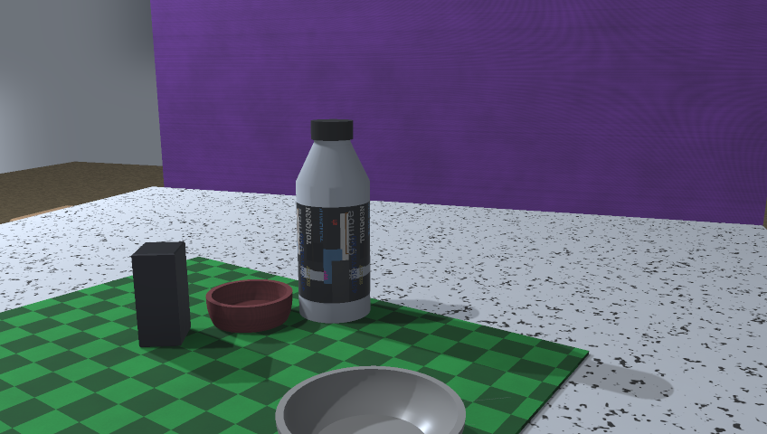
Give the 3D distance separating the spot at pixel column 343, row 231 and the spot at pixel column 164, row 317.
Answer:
13.0 centimeters
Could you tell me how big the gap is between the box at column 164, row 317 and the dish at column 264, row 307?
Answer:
1.2 centimeters
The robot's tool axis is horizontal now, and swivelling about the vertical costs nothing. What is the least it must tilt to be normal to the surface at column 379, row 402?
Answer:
47°
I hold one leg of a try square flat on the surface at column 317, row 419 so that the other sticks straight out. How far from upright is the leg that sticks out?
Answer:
42°
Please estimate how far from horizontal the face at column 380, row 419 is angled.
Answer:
0°
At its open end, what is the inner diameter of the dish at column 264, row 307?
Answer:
5.4 centimeters
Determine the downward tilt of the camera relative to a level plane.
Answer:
13°
